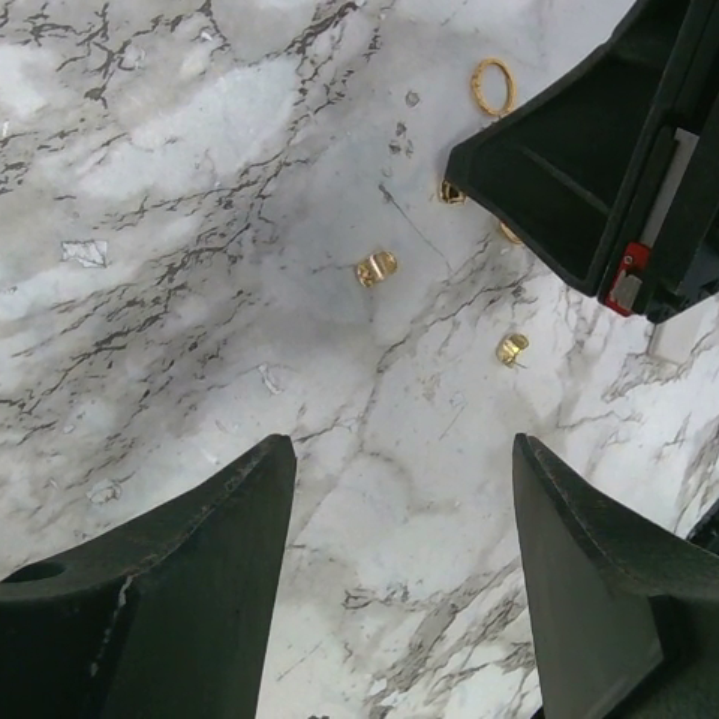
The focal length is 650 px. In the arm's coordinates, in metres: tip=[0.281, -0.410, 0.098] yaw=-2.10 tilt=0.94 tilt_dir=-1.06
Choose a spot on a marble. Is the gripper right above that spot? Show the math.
Marble: at (107, 179)
Spot straight below the gripper: (269, 404)
Gap right in the image ≈ -0.047 m
Gap up in the image ≈ 0.068 m
Image right, in the arm's axes = (cos(yaw), sin(yaw)) = (cos(-2.10), sin(-2.10)) = (-0.505, -0.863)
Image up, in the arm's axes = (-sin(yaw), cos(yaw)) = (0.863, -0.505)
Move = gap right * image right + gap up * image up = -0.047 * (-0.505, -0.863) + 0.068 * (0.863, -0.505) = (0.082, 0.006) m
New position = tip + move = (0.281, -0.410) + (0.082, 0.006) = (0.363, -0.404) m
Length of the move = sqrt(0.082^2 + 0.006^2) = 0.082 m
Lined up (within 0.02 m)? 0.082 >= 0.02, so no
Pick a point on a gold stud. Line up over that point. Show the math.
Gold stud: at (381, 265)
Spot straight below the gripper: (269, 404)
Gap right in the image ≈ 0.040 m
Gap up in the image ≈ 0.047 m
Image right, in the arm's axes = (cos(yaw), sin(yaw)) = (cos(-2.10), sin(-2.10)) = (-0.505, -0.863)
Image up, in the arm's axes = (-sin(yaw), cos(yaw)) = (0.863, -0.505)
Move = gap right * image right + gap up * image up = 0.040 * (-0.505, -0.863) + 0.047 * (0.863, -0.505) = (0.020, -0.058) m
New position = tip + move = (0.281, -0.410) + (0.020, -0.058) = (0.301, -0.468) m
Length of the move = sqrt(0.020^2 + (-0.058)^2) = 0.061 m
Lined up to begin with (within 0.02 m)? 0.061 >= 0.02, so no
